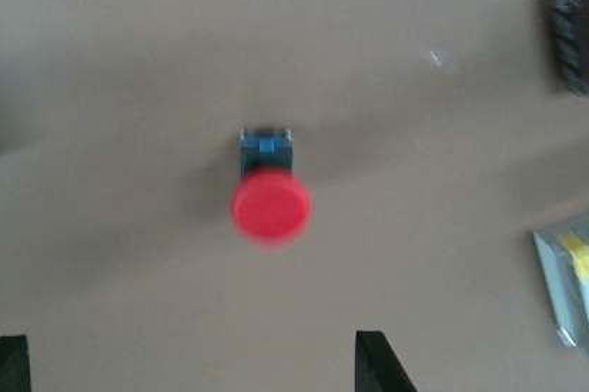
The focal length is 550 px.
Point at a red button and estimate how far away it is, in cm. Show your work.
Position in the image: (271, 203)
Edge pixels: (231, 206), (310, 206)
Size in pixels = 310 - 231 = 79 px
Real size ~ 3.8 cm
Distance from the camera = focal length * real size / size in pixels = 550 * 3.8 / 79 = 26.5 cm
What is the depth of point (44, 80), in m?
0.33
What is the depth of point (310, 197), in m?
0.35
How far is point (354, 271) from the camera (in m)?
0.37
